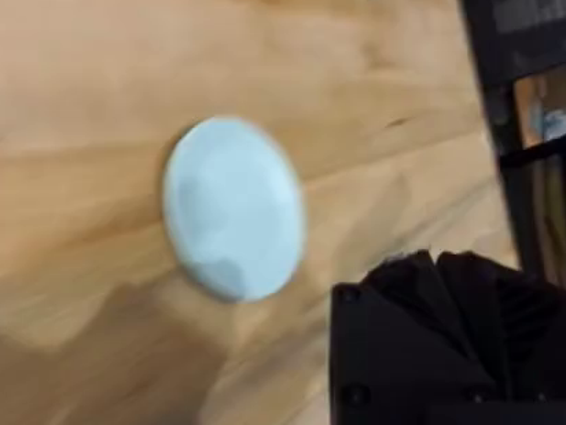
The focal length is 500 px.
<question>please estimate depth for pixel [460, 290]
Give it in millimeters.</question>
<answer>165</answer>
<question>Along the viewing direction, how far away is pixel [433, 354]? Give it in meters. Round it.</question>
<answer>0.13</answer>
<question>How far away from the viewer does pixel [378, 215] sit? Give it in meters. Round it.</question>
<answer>0.46</answer>
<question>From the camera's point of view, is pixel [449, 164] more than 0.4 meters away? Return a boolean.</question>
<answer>true</answer>
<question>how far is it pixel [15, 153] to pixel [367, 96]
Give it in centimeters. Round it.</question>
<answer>34</answer>
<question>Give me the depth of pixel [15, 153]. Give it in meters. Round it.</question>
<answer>0.22</answer>
